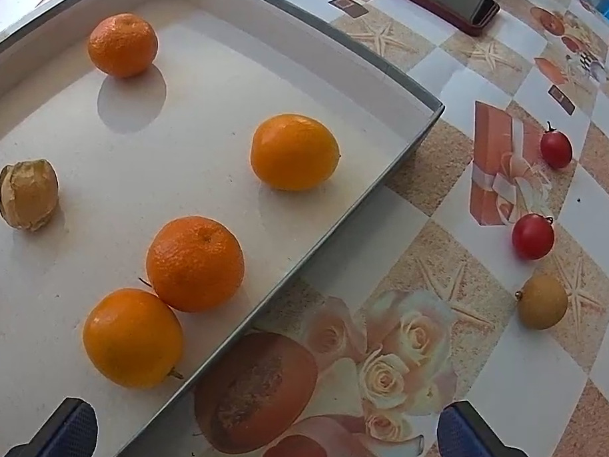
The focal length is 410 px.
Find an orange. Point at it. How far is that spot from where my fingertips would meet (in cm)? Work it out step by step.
Where the fingertips would meet: at (268, 397), depth ≈ 12.9 cm
Orange: at (195, 265), depth ≈ 13.8 cm
Ahead = object depth - fingertip depth = 13.8 - 12.9 = 0.9 cm
Right of the fingertips ≈ -2.5 cm
Down from the fingertips ≈ -4.3 cm
Distance = √(ahead² + right² + down²) = √(0.9² + (-2.5)² + (-4.3)²) = 5.1 cm
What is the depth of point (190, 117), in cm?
19.1
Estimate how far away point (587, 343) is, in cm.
17.1
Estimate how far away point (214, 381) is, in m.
0.157
